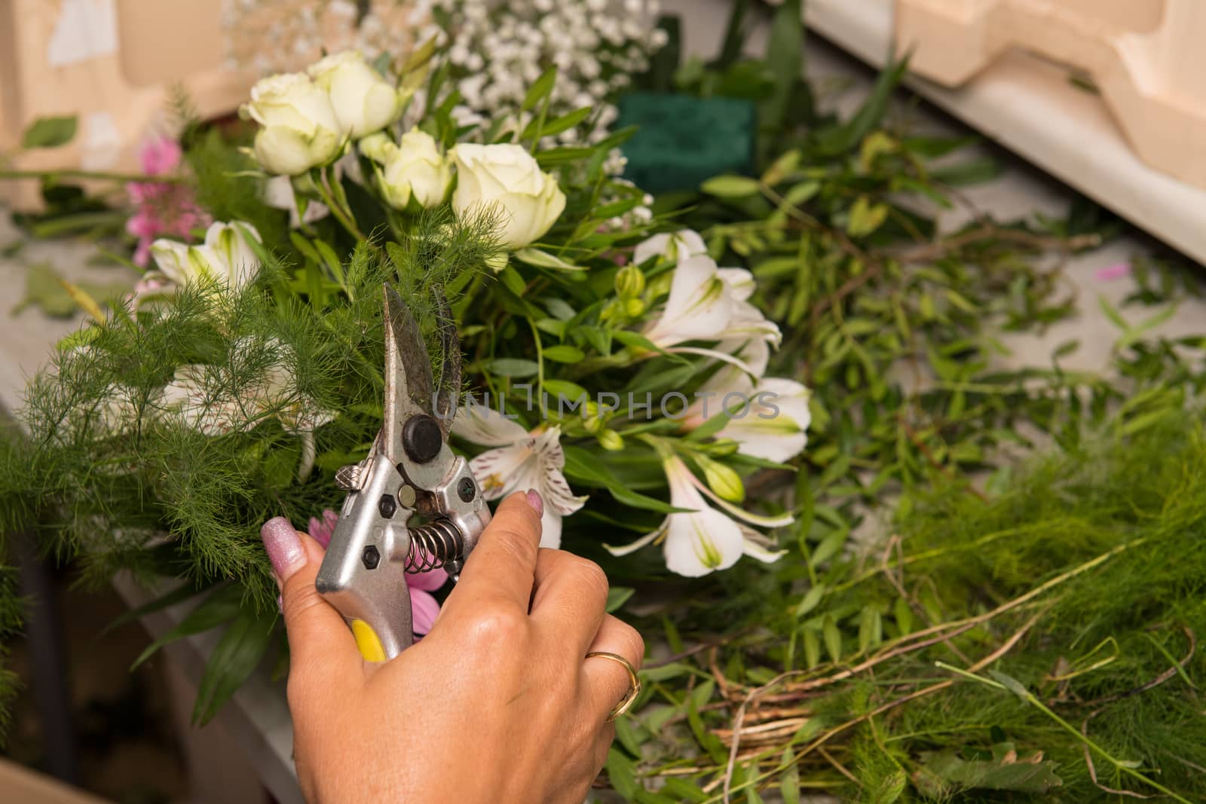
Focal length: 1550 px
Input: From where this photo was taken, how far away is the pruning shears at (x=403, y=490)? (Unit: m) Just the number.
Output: 0.552
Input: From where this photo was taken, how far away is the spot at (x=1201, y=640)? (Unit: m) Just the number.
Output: 0.621
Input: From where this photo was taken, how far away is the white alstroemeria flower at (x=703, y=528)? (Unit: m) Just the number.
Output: 0.634
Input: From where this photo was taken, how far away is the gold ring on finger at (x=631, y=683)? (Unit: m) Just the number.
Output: 0.566
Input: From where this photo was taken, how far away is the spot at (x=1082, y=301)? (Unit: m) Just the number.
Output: 0.887
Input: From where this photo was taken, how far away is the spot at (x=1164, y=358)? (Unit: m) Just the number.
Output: 0.825
